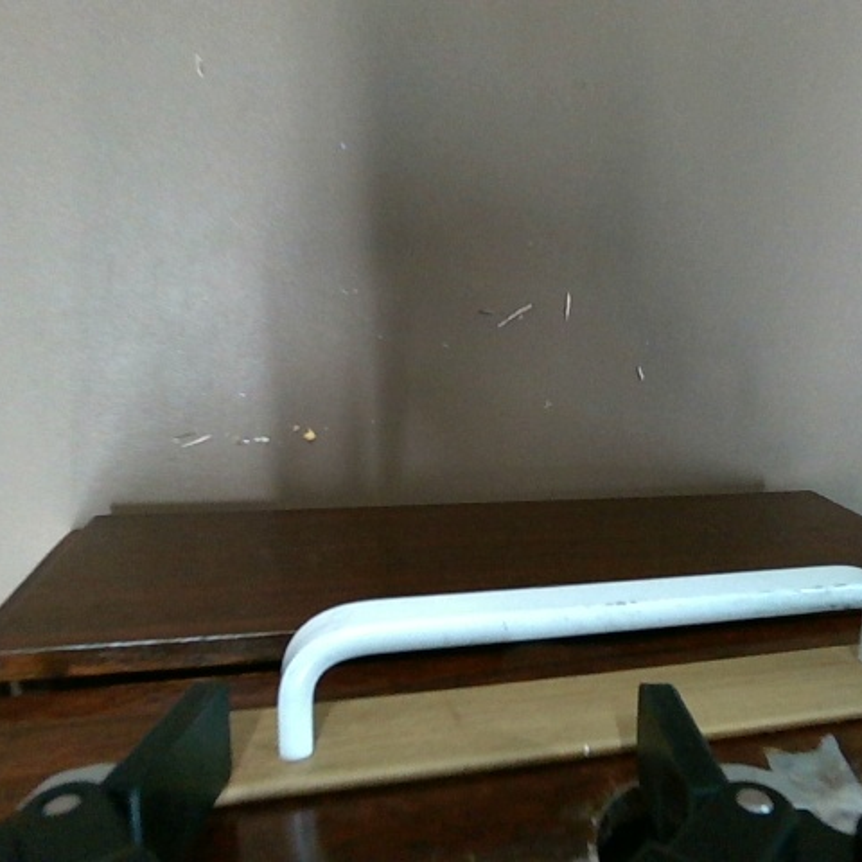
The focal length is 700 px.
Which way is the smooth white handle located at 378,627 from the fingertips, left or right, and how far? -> 1.2 centimeters left.
